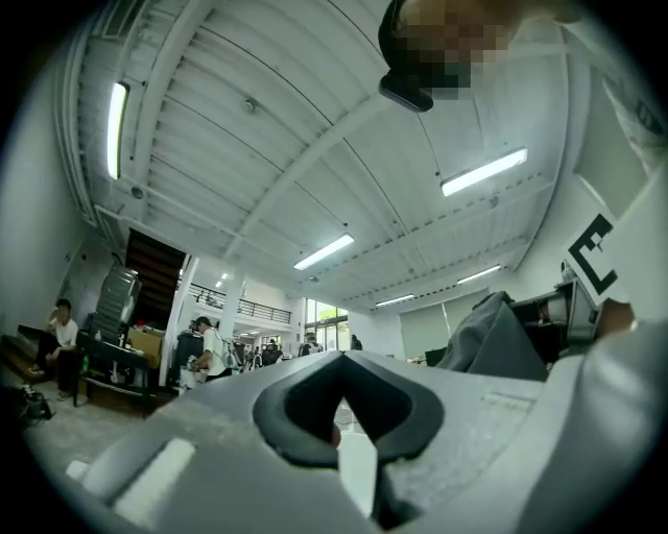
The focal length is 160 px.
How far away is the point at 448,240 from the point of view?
2.631 meters

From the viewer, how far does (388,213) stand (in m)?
2.091

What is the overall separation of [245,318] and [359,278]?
3.754m

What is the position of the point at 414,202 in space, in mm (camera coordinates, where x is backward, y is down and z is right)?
(-1926, -948, 1015)

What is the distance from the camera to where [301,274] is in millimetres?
3531

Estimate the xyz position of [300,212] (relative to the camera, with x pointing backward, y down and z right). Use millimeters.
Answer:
(-2012, -813, -542)

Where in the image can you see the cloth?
(491, 335)

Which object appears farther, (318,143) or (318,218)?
(318,218)

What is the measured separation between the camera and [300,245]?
103.81 inches

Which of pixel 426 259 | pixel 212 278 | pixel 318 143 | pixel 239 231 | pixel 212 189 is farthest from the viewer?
pixel 212 278

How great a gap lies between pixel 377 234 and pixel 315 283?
5.957 ft

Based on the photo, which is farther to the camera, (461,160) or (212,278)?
(212,278)

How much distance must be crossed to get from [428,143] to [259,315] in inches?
224.71

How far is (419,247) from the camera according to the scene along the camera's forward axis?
281.5cm

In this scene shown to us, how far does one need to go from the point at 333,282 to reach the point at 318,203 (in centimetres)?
229.8

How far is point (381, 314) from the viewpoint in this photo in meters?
5.342

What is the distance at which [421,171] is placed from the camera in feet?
4.989

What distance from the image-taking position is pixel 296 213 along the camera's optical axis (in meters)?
2.018
